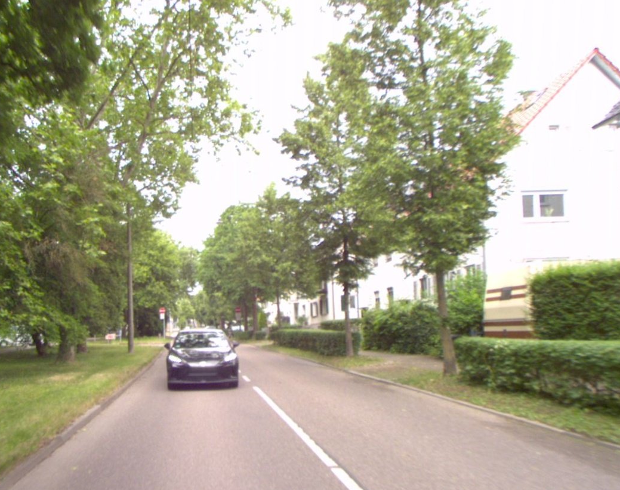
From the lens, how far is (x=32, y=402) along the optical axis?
34.3 ft

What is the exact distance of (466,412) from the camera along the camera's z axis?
32.3 ft

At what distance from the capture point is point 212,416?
9472mm

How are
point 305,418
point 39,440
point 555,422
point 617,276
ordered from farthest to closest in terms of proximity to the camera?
point 617,276 > point 305,418 > point 555,422 > point 39,440

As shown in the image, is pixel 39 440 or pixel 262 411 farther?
pixel 262 411

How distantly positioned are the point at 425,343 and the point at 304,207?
708 cm

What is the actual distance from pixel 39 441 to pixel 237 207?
41.9m

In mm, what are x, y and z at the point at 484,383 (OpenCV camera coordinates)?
(3215, 2712, 11036)

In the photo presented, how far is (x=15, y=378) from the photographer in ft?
50.7

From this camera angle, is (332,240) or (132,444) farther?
(332,240)

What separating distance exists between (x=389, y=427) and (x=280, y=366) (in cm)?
1188

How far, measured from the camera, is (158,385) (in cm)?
1455

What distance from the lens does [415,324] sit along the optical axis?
22467mm

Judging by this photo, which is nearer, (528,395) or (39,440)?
(39,440)

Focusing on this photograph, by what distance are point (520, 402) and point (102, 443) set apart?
6912 mm

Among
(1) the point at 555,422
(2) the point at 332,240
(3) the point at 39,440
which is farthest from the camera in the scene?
(2) the point at 332,240

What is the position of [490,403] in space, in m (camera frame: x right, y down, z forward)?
(3.06, 2.84, 10.10)

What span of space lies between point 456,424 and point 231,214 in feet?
157

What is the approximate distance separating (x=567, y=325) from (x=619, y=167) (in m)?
13.4

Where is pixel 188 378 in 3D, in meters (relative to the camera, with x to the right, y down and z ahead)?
(-2.97, 3.16, 12.41)

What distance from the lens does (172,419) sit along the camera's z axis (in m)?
9.16

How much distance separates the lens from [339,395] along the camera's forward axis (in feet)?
39.7

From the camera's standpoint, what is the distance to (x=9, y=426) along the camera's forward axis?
7.45 metres
